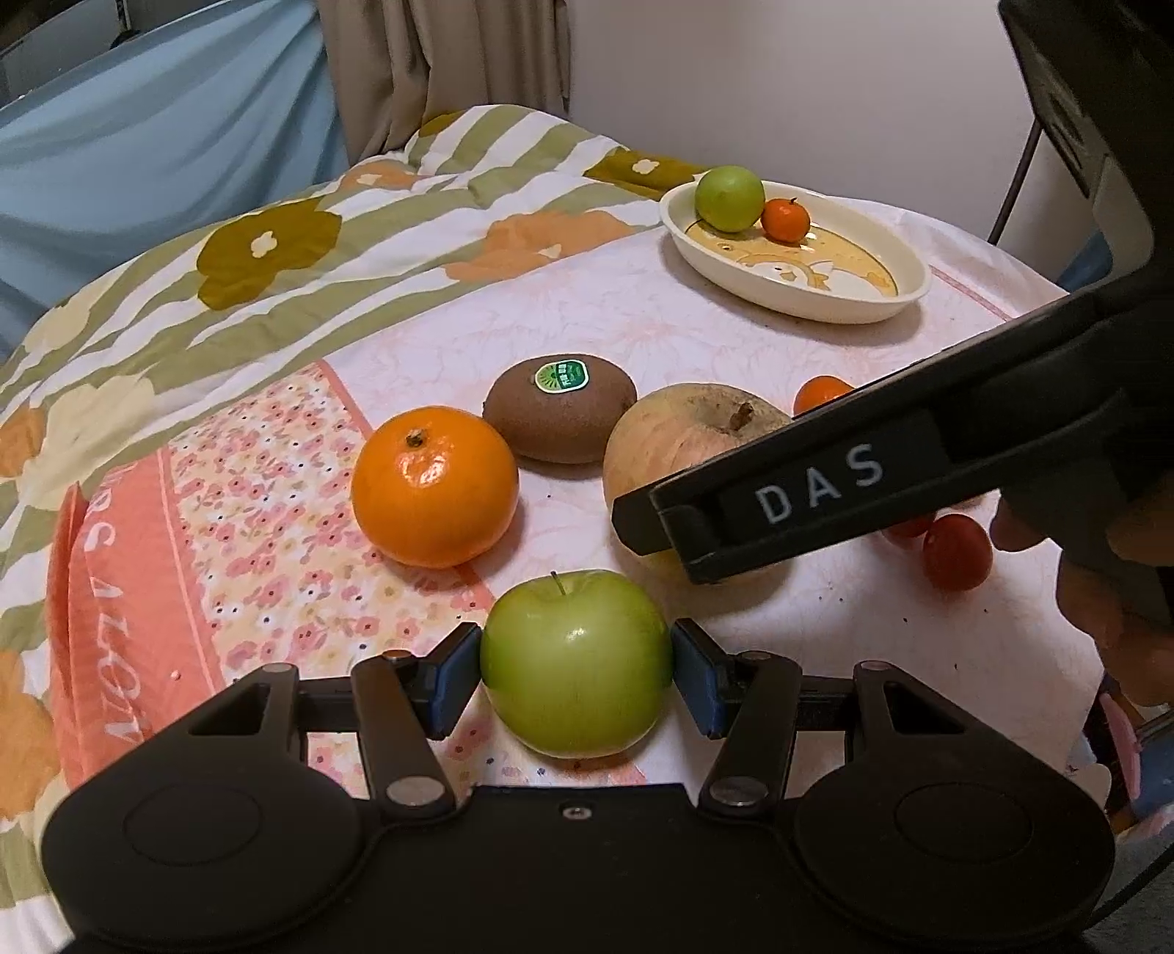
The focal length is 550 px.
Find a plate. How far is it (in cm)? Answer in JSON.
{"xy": [853, 273], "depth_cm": 34.2}
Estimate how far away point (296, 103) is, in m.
0.956
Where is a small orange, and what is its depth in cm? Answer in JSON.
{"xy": [434, 485], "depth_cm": 17.5}
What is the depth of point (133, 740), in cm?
13.0
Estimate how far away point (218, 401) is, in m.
0.555
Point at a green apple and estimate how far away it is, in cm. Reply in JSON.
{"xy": [577, 650], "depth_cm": 12.7}
